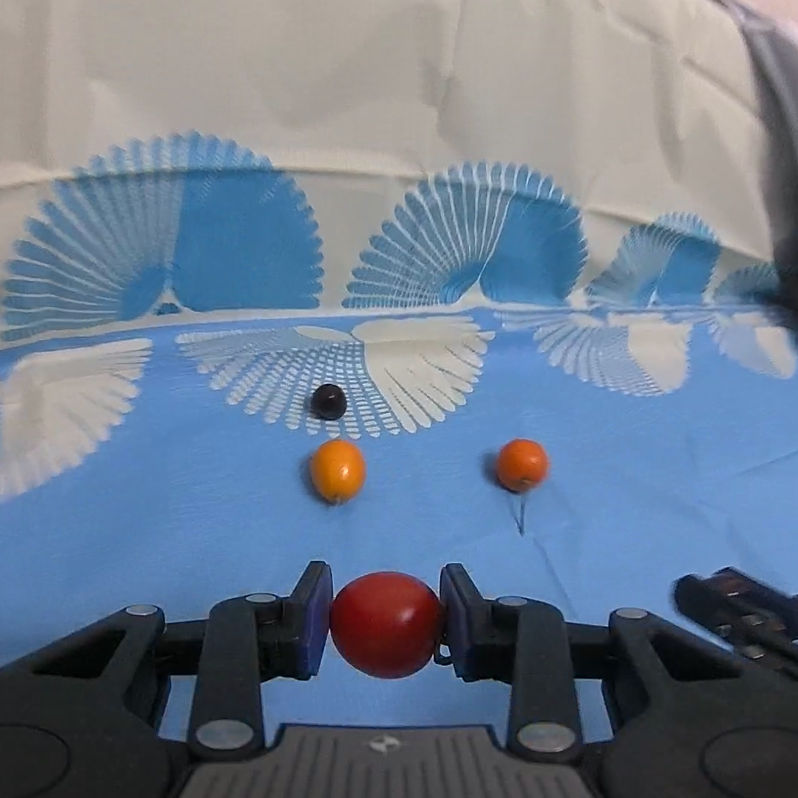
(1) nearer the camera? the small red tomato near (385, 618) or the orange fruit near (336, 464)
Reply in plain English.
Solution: The small red tomato is closer.
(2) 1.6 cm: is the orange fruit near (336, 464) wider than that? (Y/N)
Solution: Y
